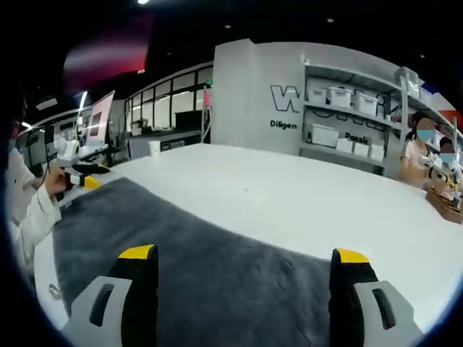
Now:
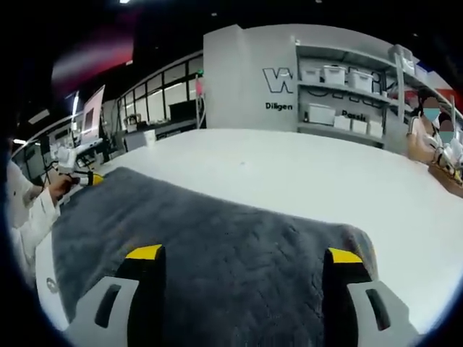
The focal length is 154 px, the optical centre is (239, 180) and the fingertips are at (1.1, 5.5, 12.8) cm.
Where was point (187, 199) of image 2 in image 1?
[193, 225]
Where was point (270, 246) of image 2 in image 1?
[270, 278]
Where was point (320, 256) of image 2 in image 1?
[311, 288]
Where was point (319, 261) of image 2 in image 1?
[310, 292]
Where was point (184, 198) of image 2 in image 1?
[190, 223]
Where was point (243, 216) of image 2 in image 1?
[248, 249]
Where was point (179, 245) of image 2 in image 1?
[189, 271]
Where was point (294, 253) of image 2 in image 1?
[290, 286]
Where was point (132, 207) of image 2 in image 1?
[140, 227]
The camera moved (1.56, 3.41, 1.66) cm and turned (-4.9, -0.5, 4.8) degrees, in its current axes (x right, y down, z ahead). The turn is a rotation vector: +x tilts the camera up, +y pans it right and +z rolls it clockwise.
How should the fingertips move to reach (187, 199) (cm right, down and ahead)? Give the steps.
Same point in image 1: (193, 225)
Lens distortion: too large to triangulate
Depth by eye ≈ 25.5 cm
Right of the camera ≈ -9.2 cm
Down from the camera ≈ 3.4 cm
Offset = (right, down, depth) - fingertips = (-9.2, 3.4, 25.5) - (1.1, 5.5, 12.8) = (-10.3, -2.1, 12.7) cm
Between the fingers? no
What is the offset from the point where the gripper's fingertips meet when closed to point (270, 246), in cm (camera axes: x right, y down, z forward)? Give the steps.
Same point in image 1: (270, 278)
Lens distortion: too large to triangulate
Depth by eye ≈ 16.1 cm
Right of the camera ≈ 3.5 cm
Down from the camera ≈ 7.6 cm
Offset = (right, down, depth) - fingertips = (3.5, 7.6, 16.1) - (1.1, 5.5, 12.8) = (2.4, 2.1, 3.3) cm
Between the fingers? no
